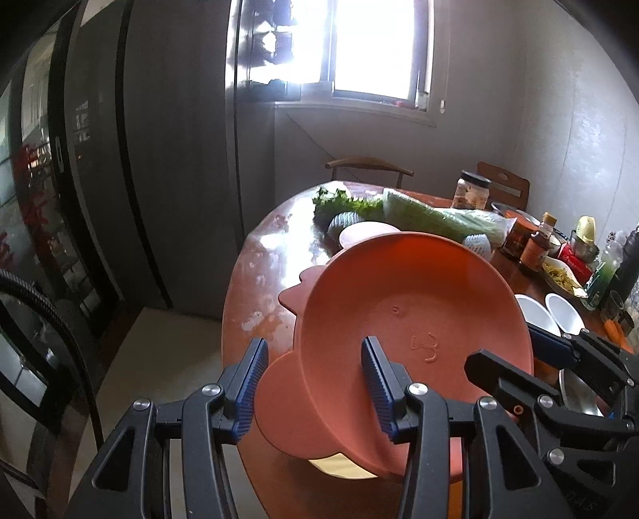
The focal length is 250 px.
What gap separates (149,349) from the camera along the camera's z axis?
1.01m

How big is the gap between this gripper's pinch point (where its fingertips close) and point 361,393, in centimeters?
3.8

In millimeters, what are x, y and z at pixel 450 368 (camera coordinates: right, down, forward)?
(77, 52, 120)

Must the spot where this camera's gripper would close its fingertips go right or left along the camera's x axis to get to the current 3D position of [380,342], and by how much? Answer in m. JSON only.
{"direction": "right", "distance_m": 0.035}

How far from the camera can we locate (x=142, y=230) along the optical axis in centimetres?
88.3

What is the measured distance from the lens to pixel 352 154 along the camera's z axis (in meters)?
1.25

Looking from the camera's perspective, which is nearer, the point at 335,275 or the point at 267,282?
the point at 335,275

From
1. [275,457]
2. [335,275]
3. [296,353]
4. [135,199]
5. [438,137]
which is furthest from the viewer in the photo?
[438,137]

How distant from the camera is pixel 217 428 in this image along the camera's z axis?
61 millimetres

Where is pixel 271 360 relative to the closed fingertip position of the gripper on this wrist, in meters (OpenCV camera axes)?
(-0.048, 0.050, 0.114)

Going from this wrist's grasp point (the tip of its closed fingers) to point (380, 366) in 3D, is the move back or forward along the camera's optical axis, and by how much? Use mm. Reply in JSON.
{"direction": "back", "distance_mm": 39}

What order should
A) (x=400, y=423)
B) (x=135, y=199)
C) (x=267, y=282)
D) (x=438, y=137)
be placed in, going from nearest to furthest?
(x=400, y=423), (x=267, y=282), (x=135, y=199), (x=438, y=137)

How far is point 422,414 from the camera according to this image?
0.207 ft

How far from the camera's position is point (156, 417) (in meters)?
0.06

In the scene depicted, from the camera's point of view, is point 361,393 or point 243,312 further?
point 243,312

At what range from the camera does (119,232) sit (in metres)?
0.90

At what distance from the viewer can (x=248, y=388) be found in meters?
0.08

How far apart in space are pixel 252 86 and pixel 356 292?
3.099 feet

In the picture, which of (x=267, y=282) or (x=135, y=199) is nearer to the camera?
(x=267, y=282)

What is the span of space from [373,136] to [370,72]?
0.42 meters

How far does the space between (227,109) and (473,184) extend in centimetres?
75.2

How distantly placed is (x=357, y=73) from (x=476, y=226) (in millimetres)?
1240

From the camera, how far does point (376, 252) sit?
0.493 ft

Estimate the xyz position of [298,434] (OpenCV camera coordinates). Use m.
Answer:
(-0.007, 0.056, 0.076)

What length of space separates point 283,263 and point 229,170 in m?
0.54

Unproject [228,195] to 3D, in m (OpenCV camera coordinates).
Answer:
(-0.305, -0.287, 0.770)

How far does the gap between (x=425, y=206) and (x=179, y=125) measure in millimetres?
788
